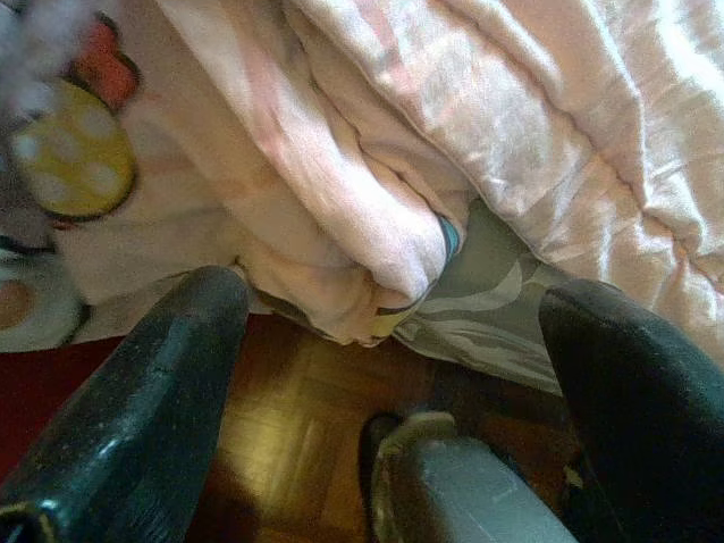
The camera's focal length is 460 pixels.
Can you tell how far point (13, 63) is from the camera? I'd say 207 mm.
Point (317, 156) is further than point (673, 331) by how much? It's 99 mm deeper.
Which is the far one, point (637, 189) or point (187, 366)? Point (637, 189) lies farther out.
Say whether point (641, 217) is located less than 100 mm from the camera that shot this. No
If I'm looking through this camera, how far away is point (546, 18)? About 185 mm from the camera.
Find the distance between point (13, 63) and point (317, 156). About 157 mm, straight-line.
